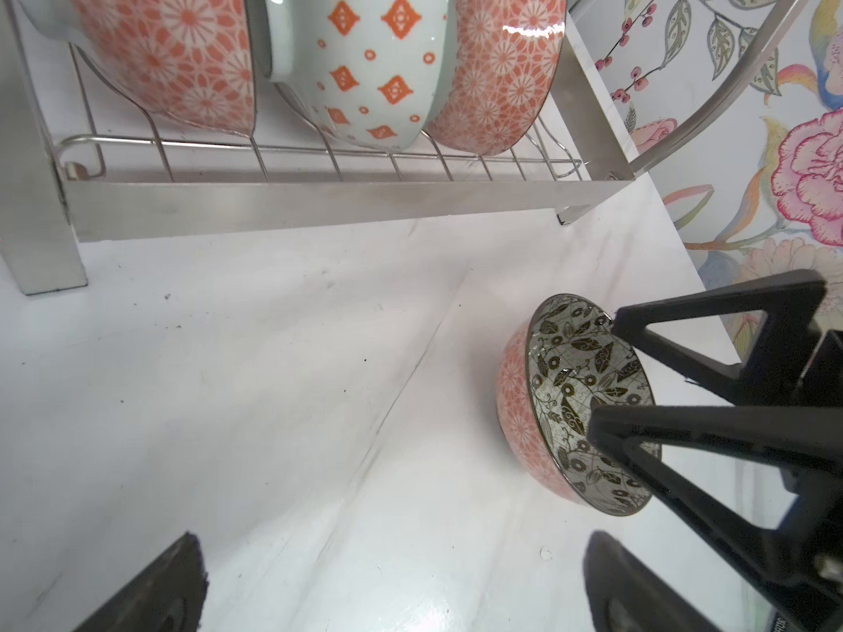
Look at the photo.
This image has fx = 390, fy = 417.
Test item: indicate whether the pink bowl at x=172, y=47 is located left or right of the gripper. I'd say left.
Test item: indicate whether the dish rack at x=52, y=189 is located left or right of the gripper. I'd say left.
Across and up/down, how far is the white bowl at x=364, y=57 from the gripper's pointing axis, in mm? Move the gripper 10 mm to the left and 109 mm up.
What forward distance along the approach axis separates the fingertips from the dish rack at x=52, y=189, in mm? Approx. 55 mm.
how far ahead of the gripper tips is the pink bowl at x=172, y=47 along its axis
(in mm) The pink bowl at x=172, y=47: 74 mm.
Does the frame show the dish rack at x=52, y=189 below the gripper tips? No.
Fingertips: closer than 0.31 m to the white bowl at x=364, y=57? yes
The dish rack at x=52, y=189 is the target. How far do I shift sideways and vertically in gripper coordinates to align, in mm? To center the dish rack at x=52, y=189 on the tool axis, the gripper moves 95 mm to the left and 73 mm up.
